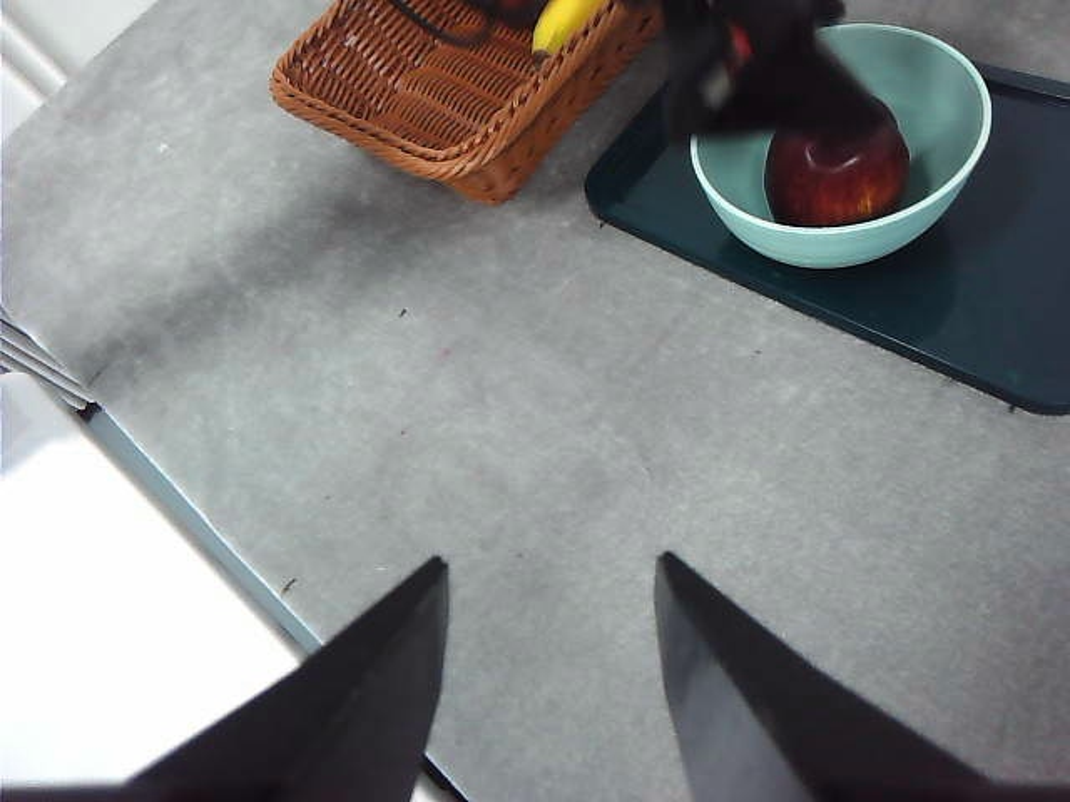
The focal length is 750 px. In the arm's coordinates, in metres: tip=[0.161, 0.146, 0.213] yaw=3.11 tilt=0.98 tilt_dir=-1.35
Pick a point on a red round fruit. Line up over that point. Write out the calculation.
Red round fruit: pixel (835, 167)
Spot straight below the gripper: (723, 747)
Gap right in the picture ≈ 0.078 m
Gap up in the picture ≈ 0.209 m
Picture right, in the arm's axes = (cos(yaw), sin(yaw)) = (cos(3.11), sin(3.11)) = (-1.000, 0.032)
Picture up, in the arm's axes = (-sin(yaw), cos(yaw)) = (-0.032, -1.000)
Move = gap right × picture right + gap up × picture up = 0.078 × (-1.000, 0.032) + 0.209 × (-0.032, -1.000) = (-0.085, -0.207) m
New position = tip + move = (0.161, 0.146) + (-0.085, -0.207) = (0.076, -0.061) m
Length of the move = √((-0.085)² + (-0.207)²) = 0.224 m
Lined up already (within 0.02 m)? 0.224 ≥ 0.02, so no
